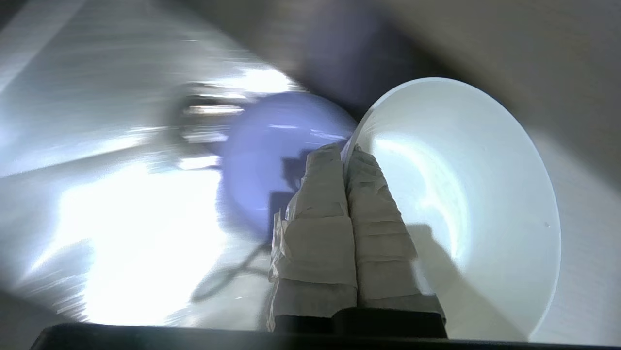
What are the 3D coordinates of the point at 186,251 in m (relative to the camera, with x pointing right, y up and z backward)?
(-0.153, -0.091, -0.378)

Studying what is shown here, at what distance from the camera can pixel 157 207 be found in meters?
0.388

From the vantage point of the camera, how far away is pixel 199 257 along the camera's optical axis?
378 millimetres

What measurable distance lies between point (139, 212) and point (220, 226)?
9.8cm

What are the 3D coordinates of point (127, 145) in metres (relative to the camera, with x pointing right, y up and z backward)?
(-0.213, 0.036, -0.357)

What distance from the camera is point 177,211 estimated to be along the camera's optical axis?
393 millimetres

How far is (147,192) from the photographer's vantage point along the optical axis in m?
0.388

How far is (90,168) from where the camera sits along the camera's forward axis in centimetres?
36.7

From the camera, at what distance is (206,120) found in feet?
1.318

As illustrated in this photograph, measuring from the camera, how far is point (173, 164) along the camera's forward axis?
15.88 inches

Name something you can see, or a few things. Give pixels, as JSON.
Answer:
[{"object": "small white bowl", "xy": [461, 204]}]

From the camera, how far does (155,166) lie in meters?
0.394
